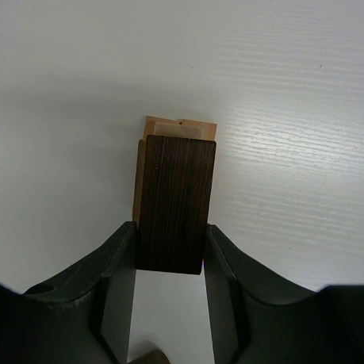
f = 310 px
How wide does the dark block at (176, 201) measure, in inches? 1.2 in
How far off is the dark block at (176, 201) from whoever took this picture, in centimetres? 13.3 cm
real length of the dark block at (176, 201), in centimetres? 5.9 cm
